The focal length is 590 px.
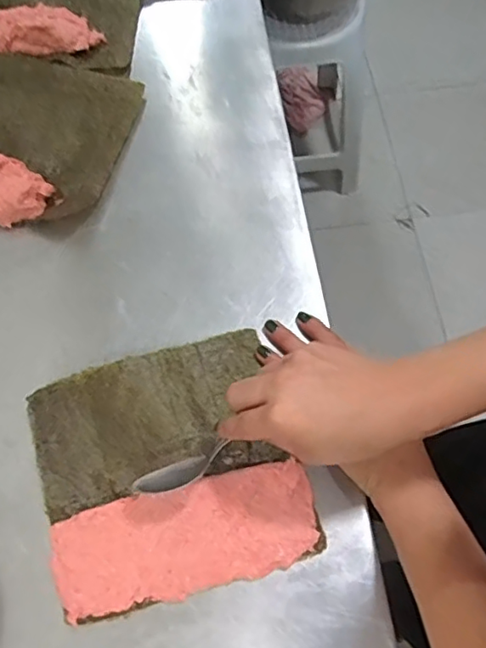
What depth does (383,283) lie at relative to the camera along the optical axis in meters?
1.396

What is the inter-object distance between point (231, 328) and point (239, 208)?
124 millimetres

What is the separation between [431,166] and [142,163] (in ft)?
3.772

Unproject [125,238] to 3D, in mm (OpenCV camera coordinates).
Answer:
(-109, -79, 541)

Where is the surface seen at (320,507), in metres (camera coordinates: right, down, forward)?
(0.059, 0.140, 0.445)

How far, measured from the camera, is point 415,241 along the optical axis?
1.449 meters

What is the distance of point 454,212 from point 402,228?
136 mm

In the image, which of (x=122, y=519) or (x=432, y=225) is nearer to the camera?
(x=122, y=519)

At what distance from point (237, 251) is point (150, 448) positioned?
7.72 inches

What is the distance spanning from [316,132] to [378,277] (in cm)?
46.2

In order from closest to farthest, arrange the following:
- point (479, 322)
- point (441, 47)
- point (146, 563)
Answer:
point (146, 563), point (479, 322), point (441, 47)

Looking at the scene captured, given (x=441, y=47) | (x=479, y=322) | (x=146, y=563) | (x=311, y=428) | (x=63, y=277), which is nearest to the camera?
(x=311, y=428)

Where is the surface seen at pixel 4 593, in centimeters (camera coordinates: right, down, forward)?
(-17.4, 19.7, 41.7)

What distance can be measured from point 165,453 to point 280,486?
3.63 inches

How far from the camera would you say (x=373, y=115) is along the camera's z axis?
1.559 meters

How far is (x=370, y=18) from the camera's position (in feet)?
6.042

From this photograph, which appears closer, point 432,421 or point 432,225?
point 432,421

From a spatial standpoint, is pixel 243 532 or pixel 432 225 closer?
pixel 243 532

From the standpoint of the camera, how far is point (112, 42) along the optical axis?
62.2cm

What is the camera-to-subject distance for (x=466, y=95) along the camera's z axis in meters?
1.604

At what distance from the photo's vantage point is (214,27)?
64.0cm

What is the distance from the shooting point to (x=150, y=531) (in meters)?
0.428

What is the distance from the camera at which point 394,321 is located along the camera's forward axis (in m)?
1.362
